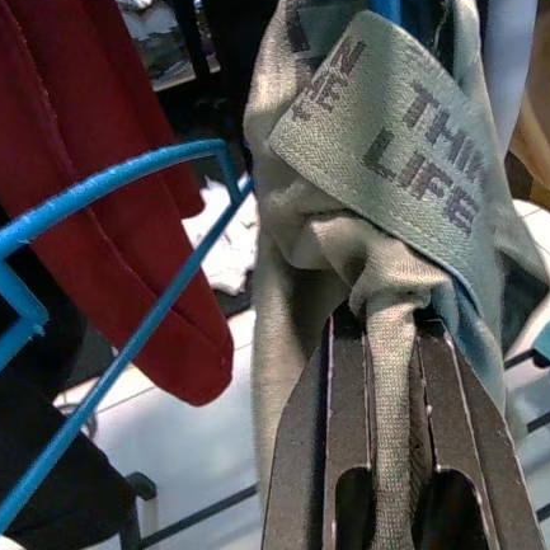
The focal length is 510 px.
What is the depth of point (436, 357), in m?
0.081
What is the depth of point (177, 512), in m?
0.814
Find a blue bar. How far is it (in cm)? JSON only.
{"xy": [390, 4], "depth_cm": 10.1}
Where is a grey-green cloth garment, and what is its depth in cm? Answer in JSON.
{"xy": [388, 216], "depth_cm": 9.5}
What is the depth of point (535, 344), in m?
0.889
